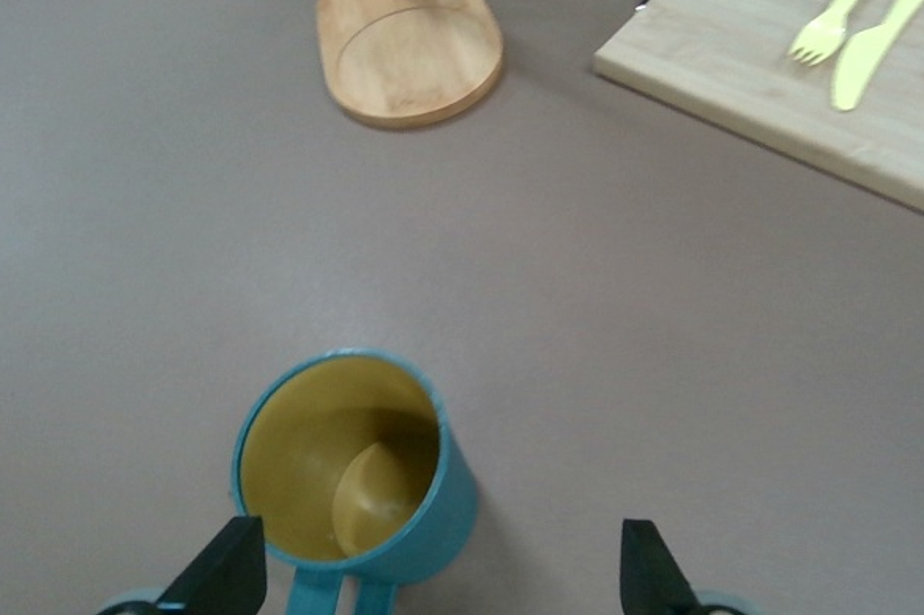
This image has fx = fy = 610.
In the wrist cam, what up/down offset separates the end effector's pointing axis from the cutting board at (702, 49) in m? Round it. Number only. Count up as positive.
+0.23

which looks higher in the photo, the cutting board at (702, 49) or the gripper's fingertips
the cutting board at (702, 49)

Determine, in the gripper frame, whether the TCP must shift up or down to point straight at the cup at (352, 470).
down

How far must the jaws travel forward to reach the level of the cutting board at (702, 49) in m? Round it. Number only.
0.27

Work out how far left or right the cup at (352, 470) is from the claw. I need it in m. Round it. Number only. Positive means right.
-0.06

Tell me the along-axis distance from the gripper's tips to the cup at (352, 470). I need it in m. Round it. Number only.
0.15

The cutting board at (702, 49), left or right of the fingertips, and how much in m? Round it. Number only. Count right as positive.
+0.16

